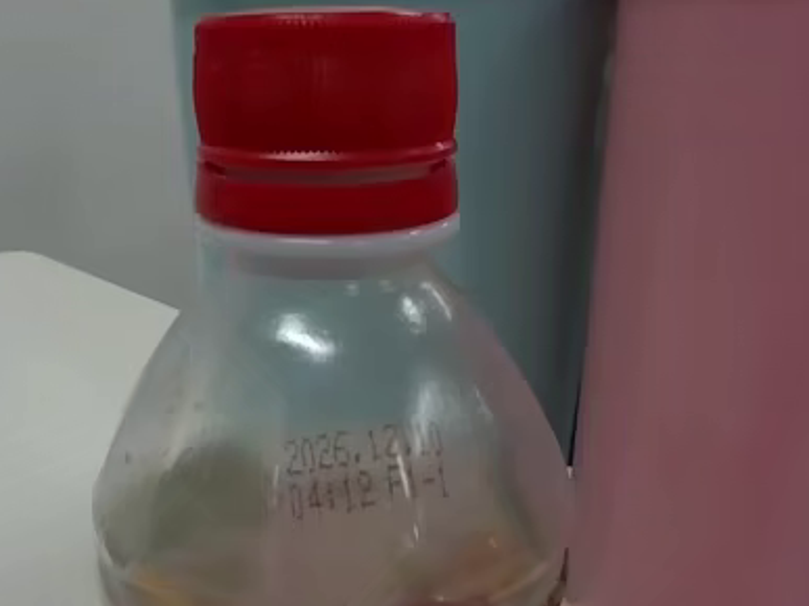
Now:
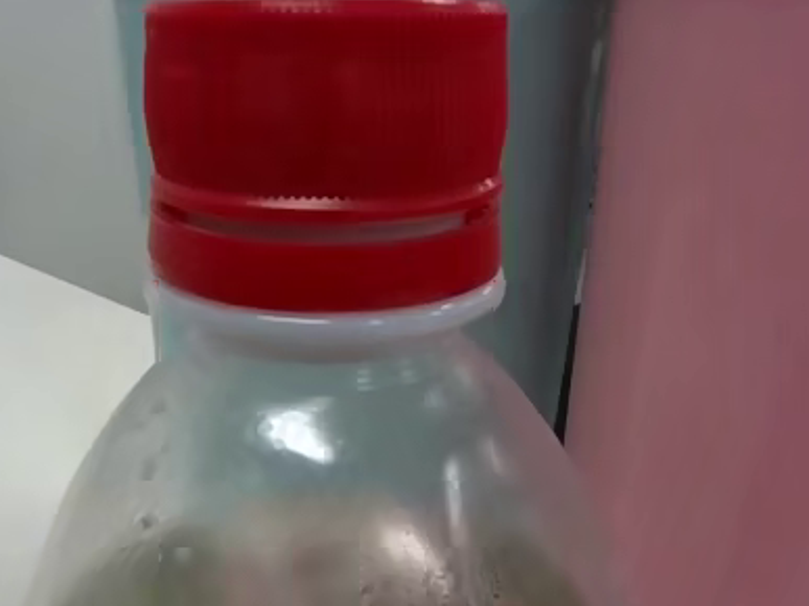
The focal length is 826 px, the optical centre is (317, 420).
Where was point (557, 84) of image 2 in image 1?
[570, 91]
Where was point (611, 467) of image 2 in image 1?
[616, 434]
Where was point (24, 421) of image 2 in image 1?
[75, 412]
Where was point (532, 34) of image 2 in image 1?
[546, 46]
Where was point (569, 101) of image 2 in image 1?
[582, 106]
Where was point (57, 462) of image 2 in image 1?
hidden
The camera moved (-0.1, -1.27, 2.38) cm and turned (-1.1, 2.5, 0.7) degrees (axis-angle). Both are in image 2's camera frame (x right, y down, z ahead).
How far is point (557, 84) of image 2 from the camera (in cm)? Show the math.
Same point in image 1: (570, 91)
Lens distortion: small
With the camera's turn undone = (570, 91) rotated by (1.1, -2.5, -0.7) degrees = (529, 74)
Parallax in x = 529 - 557 = -28 px
Pixels from centre = 529 - 317 = 212 px
Depth = (focal length · move right - pixels from centre · move ahead) / parallax = (826 · (-0.1) - 212 · 2.38) / (-28) = (-82.6 - 504.56) / (-28) = -587.16 / (-28) = 21.0 cm
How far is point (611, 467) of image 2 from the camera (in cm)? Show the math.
Same point in image 1: (616, 434)
Lens distortion: small
With the camera's turn undone = (616, 434) rotated by (1.1, -2.5, -0.7) degrees = (576, 415)
Parallax in y = 415 - 467 = -52 px
Pixels from centre = 415 - 420 = -5 px
Depth = (focal length · move down - pixels from centre · move ahead) / parallax = (826 · (-1.27) - (-5) · 2.38) / (-52) = (-1049.02 - (-11.9)) / (-52) = -1037.12 / (-52) = 19.9 cm
